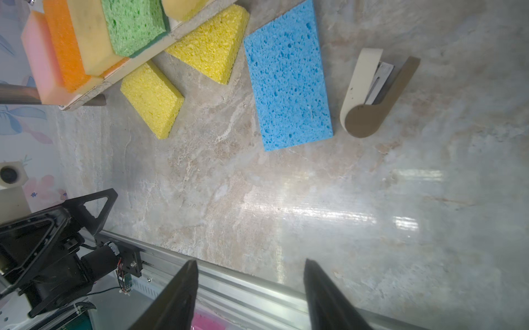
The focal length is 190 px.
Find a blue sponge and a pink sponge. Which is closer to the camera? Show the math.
Blue sponge: pixel (283, 56), depth ≈ 19.0 cm
Pink sponge: pixel (37, 45), depth ≈ 26.5 cm
Comparison: 19.0 < 26.5
Closer to the camera: blue sponge
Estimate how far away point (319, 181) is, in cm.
21.0
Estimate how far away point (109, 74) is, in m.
0.25
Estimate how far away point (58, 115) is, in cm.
50.3
